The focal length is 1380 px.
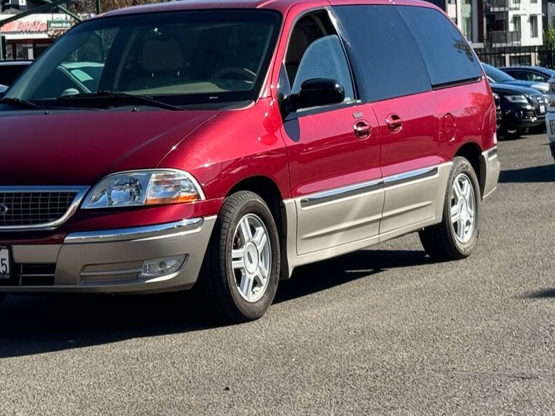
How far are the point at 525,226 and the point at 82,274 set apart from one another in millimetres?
5891

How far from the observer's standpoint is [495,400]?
5.92 m

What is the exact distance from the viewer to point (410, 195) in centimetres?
944

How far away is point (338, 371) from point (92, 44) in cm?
340

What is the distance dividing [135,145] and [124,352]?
110cm

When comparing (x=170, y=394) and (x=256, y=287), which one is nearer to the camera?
(x=170, y=394)

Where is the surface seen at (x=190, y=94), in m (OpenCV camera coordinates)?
(-0.51, -0.67, 8.08)

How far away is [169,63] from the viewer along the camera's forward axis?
8423mm

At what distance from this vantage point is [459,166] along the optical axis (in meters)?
10.3

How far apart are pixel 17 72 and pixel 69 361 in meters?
15.3

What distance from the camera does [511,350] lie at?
22.8 feet

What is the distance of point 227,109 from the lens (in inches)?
308

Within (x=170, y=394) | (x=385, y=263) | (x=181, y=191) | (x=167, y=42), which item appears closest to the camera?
(x=170, y=394)

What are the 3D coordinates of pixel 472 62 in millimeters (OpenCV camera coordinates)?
(1550, -1161, 11014)

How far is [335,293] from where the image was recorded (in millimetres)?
8939

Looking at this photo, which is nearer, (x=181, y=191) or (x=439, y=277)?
(x=181, y=191)

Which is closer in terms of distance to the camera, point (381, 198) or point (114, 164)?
point (114, 164)

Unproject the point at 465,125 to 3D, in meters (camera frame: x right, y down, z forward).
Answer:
(1.41, -0.62, 10.39)

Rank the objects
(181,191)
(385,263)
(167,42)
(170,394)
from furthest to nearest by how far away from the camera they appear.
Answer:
(385,263), (167,42), (181,191), (170,394)

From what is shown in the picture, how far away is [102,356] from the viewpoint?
7.02 m

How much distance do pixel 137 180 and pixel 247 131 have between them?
865 millimetres

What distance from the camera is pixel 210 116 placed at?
7.72 m

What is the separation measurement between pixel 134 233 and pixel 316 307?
64.2 inches
